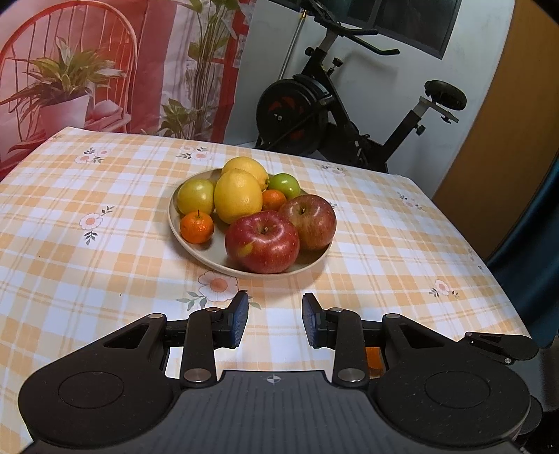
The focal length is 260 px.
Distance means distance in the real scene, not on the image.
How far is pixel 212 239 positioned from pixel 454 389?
266mm

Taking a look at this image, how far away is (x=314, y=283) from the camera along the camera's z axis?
27.8 centimetres

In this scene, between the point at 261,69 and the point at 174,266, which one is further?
the point at 261,69

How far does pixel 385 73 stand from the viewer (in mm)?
1149

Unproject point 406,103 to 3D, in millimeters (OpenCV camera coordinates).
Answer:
(722, -727, 1157)

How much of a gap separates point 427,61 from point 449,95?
17.19 inches

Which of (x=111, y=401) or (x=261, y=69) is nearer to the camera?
(x=111, y=401)

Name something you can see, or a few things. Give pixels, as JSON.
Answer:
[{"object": "plate", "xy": [211, 254]}]

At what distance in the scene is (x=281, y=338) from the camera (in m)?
0.22

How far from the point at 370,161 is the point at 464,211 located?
553mm

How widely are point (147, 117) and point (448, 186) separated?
3.304 feet

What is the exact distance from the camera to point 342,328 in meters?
0.09

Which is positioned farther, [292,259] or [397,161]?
[397,161]

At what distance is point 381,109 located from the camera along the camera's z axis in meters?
1.26

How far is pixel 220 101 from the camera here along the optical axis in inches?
36.29

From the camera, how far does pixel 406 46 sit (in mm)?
990

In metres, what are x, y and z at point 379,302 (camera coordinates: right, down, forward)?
(0.122, 0.076, 0.278)

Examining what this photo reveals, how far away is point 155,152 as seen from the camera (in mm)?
406
